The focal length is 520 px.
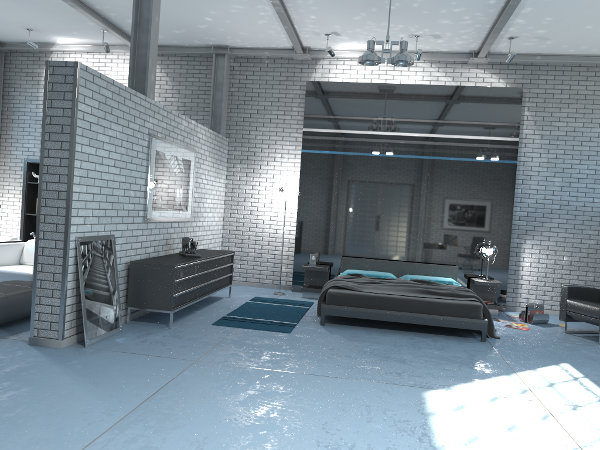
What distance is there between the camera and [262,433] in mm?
3108

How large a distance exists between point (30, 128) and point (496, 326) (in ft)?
28.1

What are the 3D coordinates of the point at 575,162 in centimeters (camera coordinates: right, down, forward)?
(429, -98, 808)

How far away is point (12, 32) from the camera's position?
343 inches

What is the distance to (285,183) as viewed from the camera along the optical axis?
8.79 metres

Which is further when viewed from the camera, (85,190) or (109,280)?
(109,280)

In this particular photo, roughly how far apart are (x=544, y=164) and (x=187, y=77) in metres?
6.08

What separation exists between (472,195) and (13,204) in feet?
26.6

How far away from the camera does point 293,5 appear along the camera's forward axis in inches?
265

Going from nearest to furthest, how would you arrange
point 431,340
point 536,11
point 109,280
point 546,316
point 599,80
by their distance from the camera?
point 109,280
point 431,340
point 536,11
point 546,316
point 599,80

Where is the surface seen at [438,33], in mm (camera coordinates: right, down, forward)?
(1967, -2716, 7376)

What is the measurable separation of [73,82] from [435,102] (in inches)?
221

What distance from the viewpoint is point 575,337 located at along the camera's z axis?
6550 mm

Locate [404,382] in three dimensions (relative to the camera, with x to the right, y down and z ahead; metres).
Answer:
(0.86, 1.30, 4.28)

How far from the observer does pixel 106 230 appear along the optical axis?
5163 millimetres

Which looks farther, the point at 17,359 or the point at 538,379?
the point at 538,379

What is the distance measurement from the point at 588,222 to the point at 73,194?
24.1 feet

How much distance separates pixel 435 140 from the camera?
8.25m

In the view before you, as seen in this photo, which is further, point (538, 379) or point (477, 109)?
point (477, 109)

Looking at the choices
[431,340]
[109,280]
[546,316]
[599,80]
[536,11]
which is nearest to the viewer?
[109,280]

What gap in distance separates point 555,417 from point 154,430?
2.77 m

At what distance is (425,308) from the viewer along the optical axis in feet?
19.9

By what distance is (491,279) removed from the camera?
26.1 feet
